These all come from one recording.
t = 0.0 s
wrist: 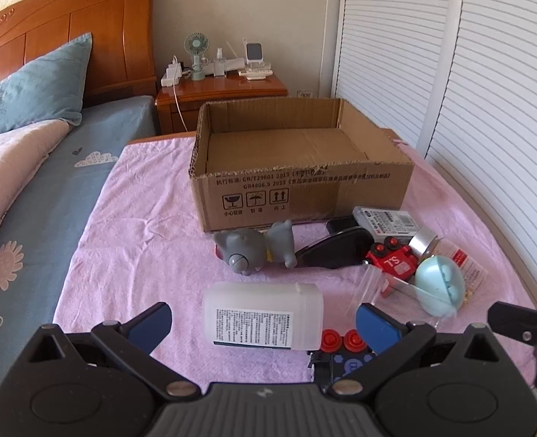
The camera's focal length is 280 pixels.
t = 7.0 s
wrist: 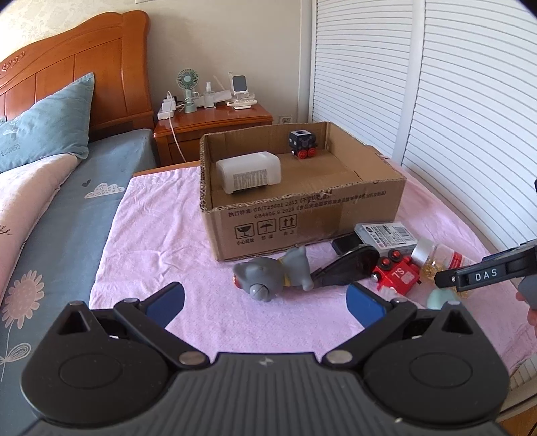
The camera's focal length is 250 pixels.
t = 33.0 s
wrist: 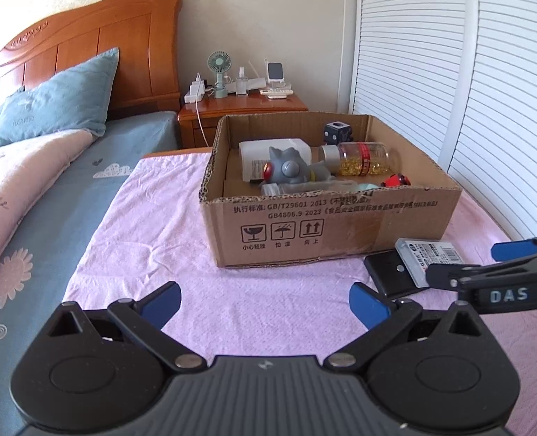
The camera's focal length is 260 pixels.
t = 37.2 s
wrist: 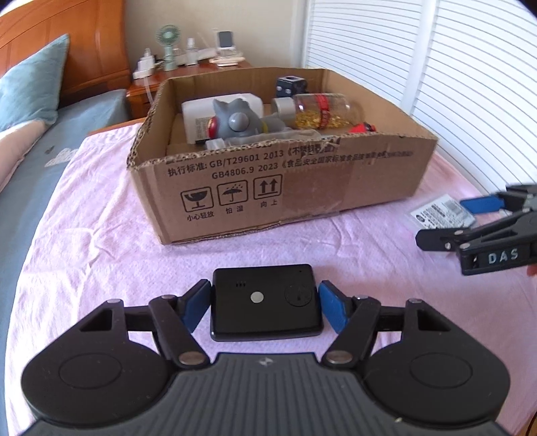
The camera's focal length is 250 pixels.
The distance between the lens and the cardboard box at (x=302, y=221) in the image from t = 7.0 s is 27 cm.
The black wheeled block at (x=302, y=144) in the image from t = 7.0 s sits 44 cm from the camera.
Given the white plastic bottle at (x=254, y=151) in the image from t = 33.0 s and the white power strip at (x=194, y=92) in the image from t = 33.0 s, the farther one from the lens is the white power strip.
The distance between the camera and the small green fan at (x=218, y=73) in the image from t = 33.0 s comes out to 95 cm.
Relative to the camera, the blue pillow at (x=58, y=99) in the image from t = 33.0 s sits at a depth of 66 cm.
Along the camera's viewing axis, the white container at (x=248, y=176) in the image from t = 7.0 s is 34 cm out.
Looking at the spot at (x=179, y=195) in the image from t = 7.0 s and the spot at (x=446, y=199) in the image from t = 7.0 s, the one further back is the spot at (x=446, y=199) in the image from t = 7.0 s.
